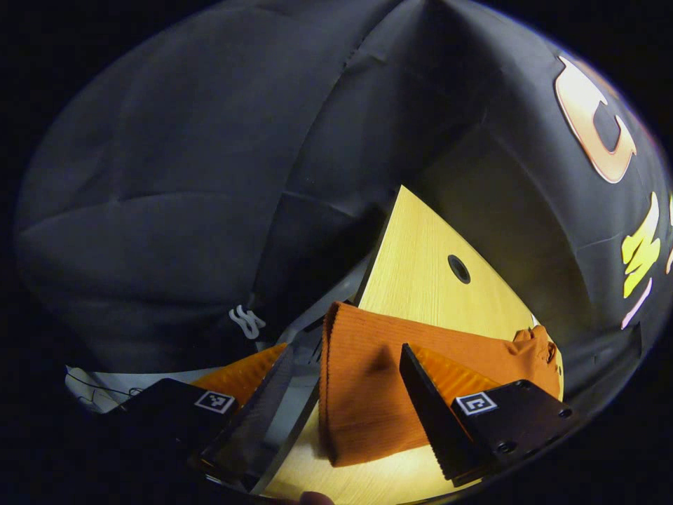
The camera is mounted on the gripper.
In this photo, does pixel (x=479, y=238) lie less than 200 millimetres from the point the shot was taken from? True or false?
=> False.
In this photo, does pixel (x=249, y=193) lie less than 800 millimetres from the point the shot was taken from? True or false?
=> True.
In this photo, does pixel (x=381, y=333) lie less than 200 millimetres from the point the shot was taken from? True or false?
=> True.
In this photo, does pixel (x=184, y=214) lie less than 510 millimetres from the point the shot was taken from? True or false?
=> True.
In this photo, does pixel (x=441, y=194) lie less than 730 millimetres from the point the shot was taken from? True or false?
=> True.
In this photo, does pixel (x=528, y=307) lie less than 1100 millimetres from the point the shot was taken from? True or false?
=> True.
